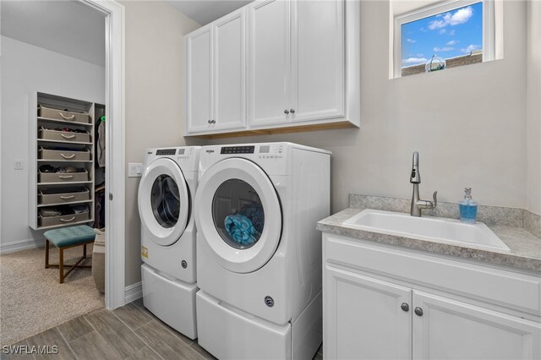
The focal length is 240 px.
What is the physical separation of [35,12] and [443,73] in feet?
12.2

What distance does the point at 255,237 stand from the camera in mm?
1394

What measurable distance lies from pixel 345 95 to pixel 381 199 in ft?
2.42

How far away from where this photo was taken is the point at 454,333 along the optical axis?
935mm

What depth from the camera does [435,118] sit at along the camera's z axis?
150cm

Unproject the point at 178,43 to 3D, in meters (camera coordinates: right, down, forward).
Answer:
(-0.87, -1.30, 2.32)

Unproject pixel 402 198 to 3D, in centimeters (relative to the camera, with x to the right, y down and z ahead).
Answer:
(86, 12, 160)

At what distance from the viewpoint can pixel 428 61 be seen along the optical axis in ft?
5.31

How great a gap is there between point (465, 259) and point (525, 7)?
1.39 meters

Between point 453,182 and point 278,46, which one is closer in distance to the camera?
point 453,182

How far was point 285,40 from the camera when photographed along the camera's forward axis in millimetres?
1708

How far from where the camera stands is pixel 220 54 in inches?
81.0

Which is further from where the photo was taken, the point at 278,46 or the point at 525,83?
the point at 278,46

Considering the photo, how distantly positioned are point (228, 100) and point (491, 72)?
171cm

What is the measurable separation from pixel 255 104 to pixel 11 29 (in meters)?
3.18

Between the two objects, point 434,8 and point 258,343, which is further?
point 434,8

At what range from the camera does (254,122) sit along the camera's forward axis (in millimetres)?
1888

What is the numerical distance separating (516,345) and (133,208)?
2.31 m

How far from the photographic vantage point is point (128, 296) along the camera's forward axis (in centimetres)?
197

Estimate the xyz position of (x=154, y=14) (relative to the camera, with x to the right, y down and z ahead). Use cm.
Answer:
(-101, -144, 213)

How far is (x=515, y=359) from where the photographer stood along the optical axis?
844 mm
